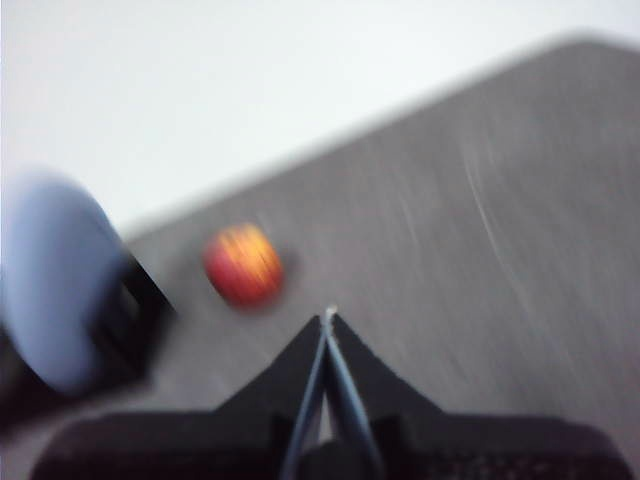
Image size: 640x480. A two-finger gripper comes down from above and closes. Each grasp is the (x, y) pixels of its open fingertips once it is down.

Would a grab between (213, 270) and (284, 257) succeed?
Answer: Yes

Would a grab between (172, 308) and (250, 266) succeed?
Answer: No

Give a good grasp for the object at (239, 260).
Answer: [[206, 294], [278, 243]]

